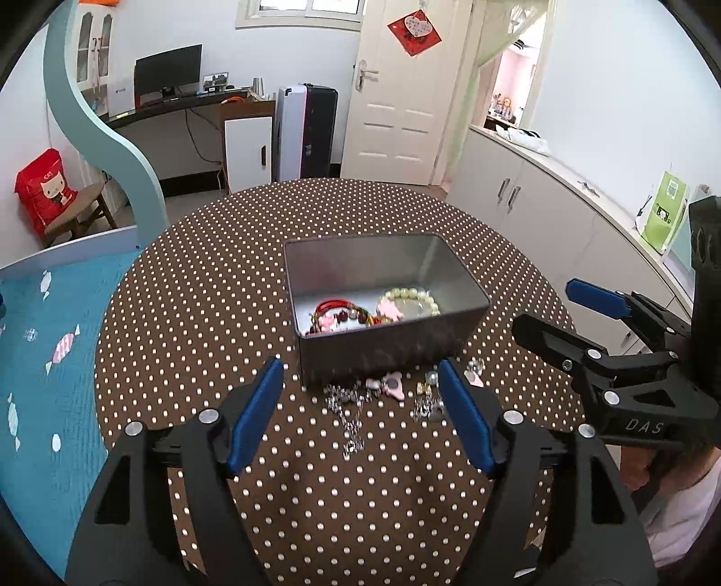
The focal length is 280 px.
length estimate for the dark metal box (cm)	16
the dark metal box width (cm)	11
